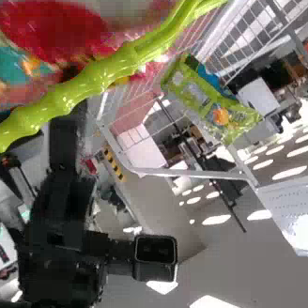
[request] Let me check the distance from point (43, 51) to point (27, 117). Answer in millimetres. A rough figure will do.
[reply] 54 mm.
[request] What's the range from the camera to point (56, 226)? Answer in millimetres. A rough figure will do.
[reply] 311 mm.
[request] Let me check the distance from point (38, 34) to point (10, 5). Answer in millimetres. A rough figure will do.
[reply] 21 mm.
[request] Compare point (85, 4) with point (27, 117): which one is closer to the camera?
[reply] Point (27, 117).
